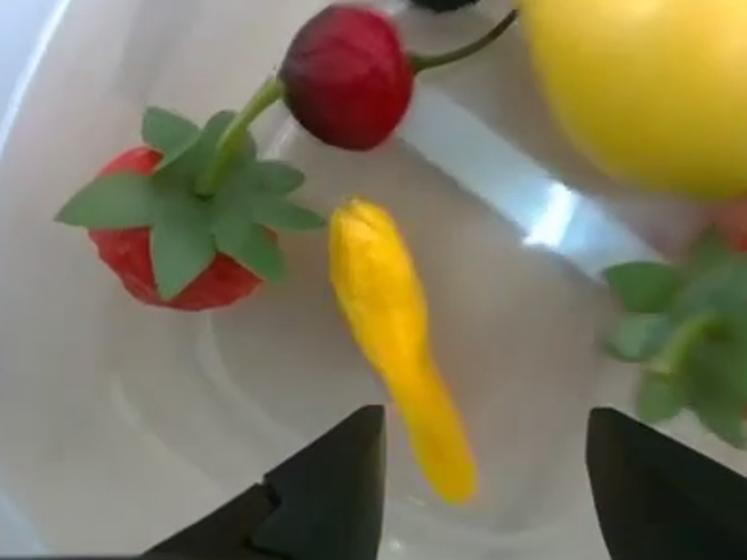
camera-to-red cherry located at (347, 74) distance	0.10 m
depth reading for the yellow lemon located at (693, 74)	0.09 m
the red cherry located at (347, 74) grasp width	0.02 m
